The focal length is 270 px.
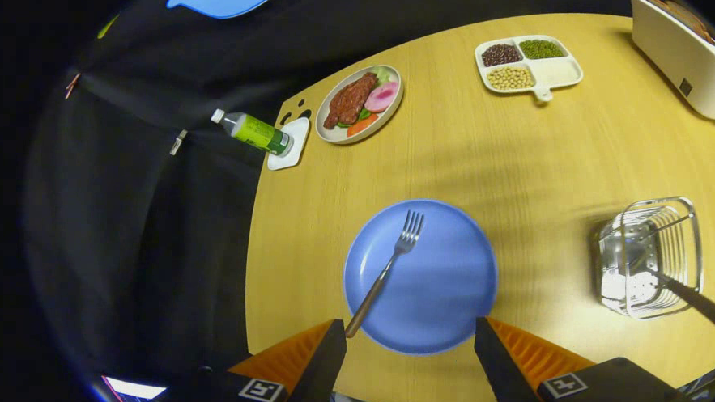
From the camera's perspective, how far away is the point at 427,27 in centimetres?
46.4

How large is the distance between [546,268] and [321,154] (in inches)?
17.79

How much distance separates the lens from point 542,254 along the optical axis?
9.14 inches

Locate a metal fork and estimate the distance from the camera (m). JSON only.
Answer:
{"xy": [386, 269], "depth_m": 0.335}

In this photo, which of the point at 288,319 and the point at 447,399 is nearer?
the point at 447,399

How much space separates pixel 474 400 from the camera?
0.701 ft

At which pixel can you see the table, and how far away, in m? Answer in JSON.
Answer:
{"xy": [534, 155], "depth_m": 0.267}

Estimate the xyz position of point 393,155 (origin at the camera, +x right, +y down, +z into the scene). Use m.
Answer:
(0.054, -0.082, 0.408)

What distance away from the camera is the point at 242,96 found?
0.735 m

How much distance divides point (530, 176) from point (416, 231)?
0.543 ft

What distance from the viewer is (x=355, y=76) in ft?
1.745

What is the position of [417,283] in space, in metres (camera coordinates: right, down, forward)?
(0.072, 0.119, 0.311)

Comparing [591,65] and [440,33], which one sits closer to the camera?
[591,65]

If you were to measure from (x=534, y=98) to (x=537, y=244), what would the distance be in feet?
0.766

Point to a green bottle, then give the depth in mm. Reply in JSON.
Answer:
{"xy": [253, 132], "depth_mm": 531}

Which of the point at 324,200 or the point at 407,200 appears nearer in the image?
the point at 407,200

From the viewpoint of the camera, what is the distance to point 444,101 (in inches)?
14.95

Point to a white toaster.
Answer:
(688, 58)

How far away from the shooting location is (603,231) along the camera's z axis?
6.45 inches

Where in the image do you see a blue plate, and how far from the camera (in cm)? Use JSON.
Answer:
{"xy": [444, 291], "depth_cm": 28.3}

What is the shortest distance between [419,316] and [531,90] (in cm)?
38.3

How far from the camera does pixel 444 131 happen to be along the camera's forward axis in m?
0.362

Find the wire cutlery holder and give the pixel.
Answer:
(648, 256)
